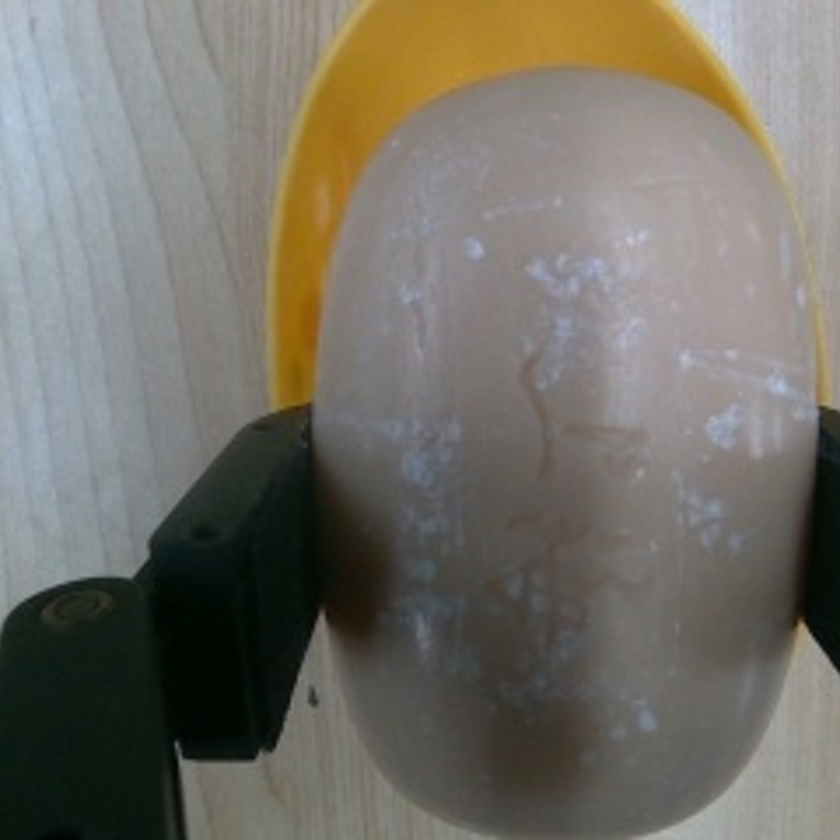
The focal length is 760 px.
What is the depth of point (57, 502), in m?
0.163
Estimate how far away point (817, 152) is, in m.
0.156
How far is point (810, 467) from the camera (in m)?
0.084
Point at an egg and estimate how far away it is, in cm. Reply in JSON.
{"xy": [568, 407], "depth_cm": 7.2}
